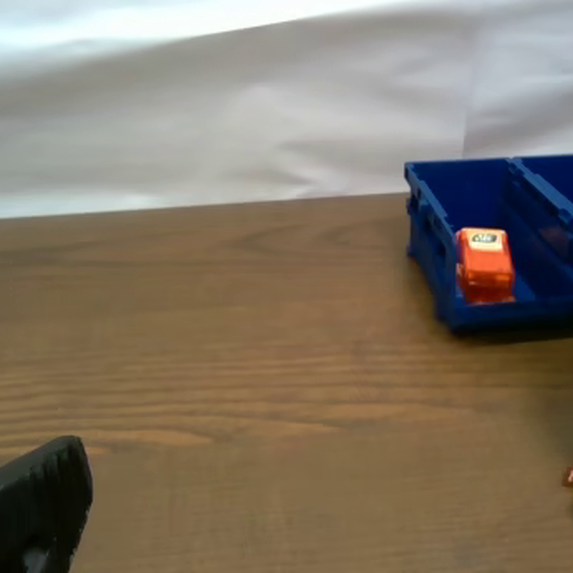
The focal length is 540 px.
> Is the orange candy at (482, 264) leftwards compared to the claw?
no
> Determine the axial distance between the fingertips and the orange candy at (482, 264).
approximately 304 mm
